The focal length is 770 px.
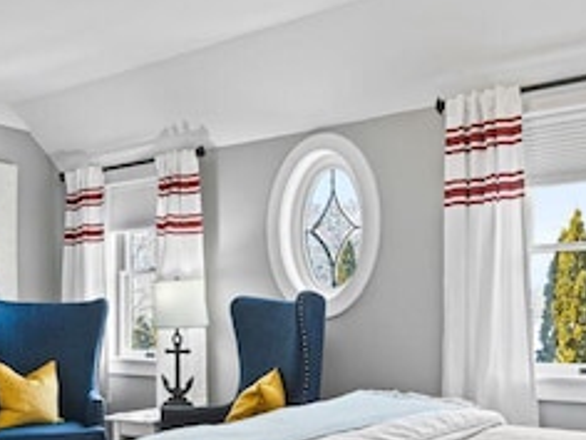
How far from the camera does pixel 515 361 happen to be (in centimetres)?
335

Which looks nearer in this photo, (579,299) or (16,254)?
(579,299)

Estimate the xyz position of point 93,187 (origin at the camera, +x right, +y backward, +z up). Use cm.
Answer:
(-133, -503, 20)

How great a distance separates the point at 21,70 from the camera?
4.43m

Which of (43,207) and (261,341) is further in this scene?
(43,207)

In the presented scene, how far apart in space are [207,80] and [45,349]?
187 cm

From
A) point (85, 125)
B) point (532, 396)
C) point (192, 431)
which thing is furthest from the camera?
point (85, 125)

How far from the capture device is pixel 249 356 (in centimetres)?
389

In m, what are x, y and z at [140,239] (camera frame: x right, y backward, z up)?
(-1.05, -5.16, -0.15)

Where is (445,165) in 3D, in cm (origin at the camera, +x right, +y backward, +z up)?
(70, -368, 24)

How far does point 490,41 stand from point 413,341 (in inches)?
55.4

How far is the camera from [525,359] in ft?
11.0

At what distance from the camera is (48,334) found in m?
4.58

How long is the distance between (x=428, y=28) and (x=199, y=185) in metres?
1.67

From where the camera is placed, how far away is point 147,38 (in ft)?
13.1

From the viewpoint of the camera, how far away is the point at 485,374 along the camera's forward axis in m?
3.38

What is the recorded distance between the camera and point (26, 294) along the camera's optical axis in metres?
5.06

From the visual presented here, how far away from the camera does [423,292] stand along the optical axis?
12.3ft

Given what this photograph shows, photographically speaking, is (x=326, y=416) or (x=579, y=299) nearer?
(x=326, y=416)

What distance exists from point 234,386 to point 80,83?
2031 mm

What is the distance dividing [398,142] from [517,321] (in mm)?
1094

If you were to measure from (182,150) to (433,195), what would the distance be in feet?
5.26

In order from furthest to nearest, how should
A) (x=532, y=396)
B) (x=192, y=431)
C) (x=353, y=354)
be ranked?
1. (x=353, y=354)
2. (x=532, y=396)
3. (x=192, y=431)
